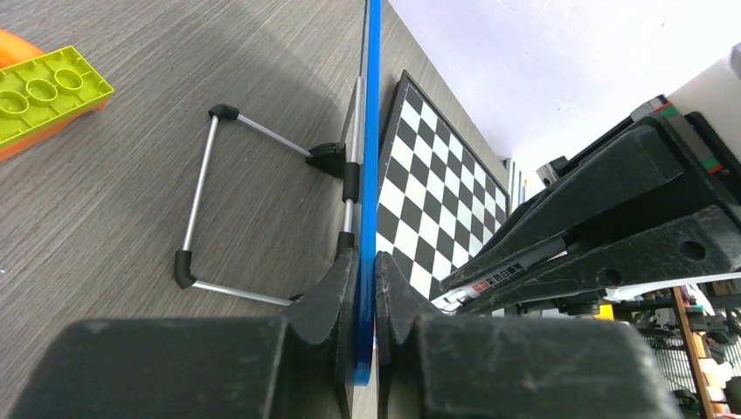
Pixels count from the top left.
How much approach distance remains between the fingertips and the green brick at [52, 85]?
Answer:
10 cm.
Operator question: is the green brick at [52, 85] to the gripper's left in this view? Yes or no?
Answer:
Yes.
